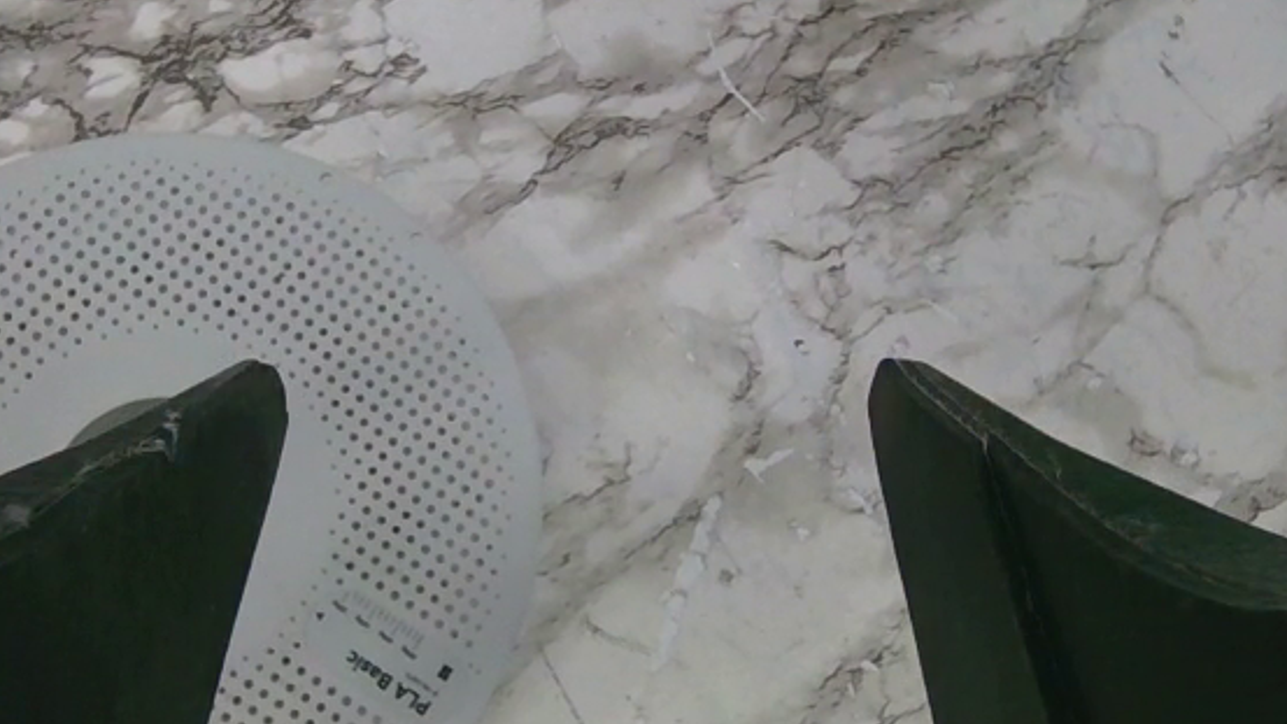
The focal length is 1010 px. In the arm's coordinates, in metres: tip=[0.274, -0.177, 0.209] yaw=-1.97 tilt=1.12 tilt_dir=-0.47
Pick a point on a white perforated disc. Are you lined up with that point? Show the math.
White perforated disc: at (145, 257)
Going straight down, the gripper lands at: (530, 438)
Gap right in the picture: about -0.104 m
Gap up in the picture: about 0.047 m
Picture right, in the arm's axes = (cos(yaw), sin(yaw)) = (cos(-1.97), sin(-1.97)) = (-0.389, -0.921)
Picture up, in the arm's axes = (-sin(yaw), cos(yaw)) = (0.921, -0.389)
Move = gap right * picture right + gap up * picture up = -0.104 * (-0.389, -0.921) + 0.047 * (0.921, -0.389) = (0.084, 0.078) m
Goal = tip + move = (0.274, -0.177) + (0.084, 0.078) = (0.358, -0.099) m
Distance to move = sqrt(0.084^2 + 0.078^2) = 0.115 m
Lined up (within 0.02 m)? 0.115 >= 0.02, so no
